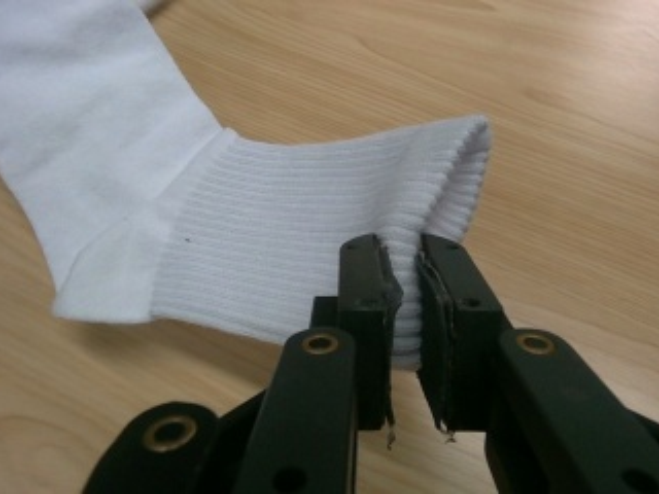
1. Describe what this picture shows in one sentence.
A black robotic gripper has its two jaws around the edge of a white sock's ribbed cuff on a light wood-grain surface.
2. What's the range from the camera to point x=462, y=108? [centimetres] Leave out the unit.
20.5
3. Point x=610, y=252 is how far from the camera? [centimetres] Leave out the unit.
16.3
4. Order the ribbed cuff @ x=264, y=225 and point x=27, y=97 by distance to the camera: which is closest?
ribbed cuff @ x=264, y=225
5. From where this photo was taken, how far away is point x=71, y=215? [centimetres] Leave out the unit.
17.9
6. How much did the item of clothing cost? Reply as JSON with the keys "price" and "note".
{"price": null, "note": "The price can't be told from the photo."}
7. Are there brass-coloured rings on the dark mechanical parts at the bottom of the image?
Yes, the dark parts have brass-coloured rings on them.
